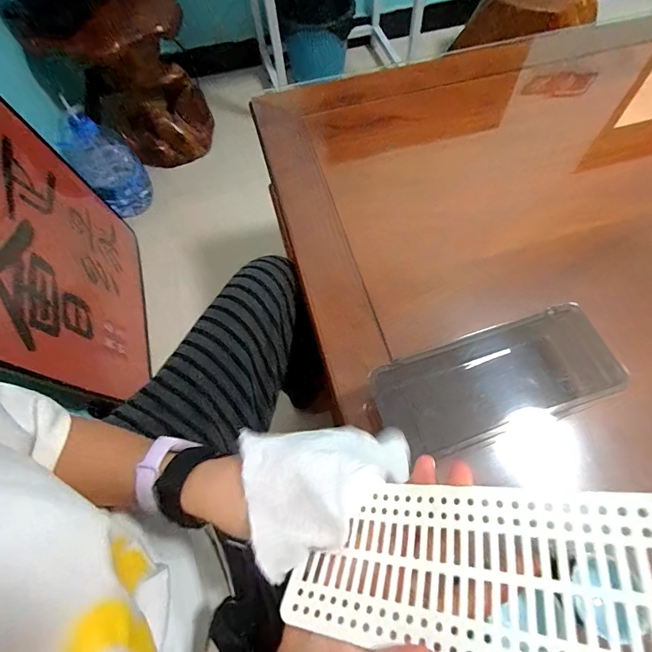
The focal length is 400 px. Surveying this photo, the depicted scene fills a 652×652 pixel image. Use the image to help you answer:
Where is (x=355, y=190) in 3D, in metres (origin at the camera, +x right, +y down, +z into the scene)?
(0.048, -0.219, 0.635)

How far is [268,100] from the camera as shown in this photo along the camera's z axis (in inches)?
27.63

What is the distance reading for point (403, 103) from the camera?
0.72 meters

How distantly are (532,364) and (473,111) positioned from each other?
1.877 ft

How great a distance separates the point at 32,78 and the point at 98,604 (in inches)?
53.78

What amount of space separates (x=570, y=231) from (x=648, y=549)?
0.53 m

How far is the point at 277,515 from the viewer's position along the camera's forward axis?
0.26 metres

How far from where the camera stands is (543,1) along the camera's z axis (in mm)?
1152

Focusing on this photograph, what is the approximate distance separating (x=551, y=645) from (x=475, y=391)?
0.30 meters

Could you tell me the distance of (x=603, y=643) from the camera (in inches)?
6.59

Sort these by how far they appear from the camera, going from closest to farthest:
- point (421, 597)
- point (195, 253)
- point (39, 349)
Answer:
point (421, 597) < point (39, 349) < point (195, 253)

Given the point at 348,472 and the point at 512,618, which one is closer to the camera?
the point at 512,618

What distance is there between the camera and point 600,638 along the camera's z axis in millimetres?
169

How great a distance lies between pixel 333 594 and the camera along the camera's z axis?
0.787ft

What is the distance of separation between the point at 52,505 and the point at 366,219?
20.98 inches

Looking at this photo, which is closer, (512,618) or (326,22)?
(512,618)

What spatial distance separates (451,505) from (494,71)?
0.83 m

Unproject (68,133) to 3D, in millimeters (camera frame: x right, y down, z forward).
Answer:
(-673, -506, 1062)

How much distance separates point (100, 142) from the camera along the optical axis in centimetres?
109.8

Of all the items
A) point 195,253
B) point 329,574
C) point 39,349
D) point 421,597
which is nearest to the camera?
point 421,597

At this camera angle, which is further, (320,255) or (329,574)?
(320,255)

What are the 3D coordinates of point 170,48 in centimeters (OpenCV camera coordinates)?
(-54.1, -97.3, 139.8)

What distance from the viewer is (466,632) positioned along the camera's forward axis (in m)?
0.20
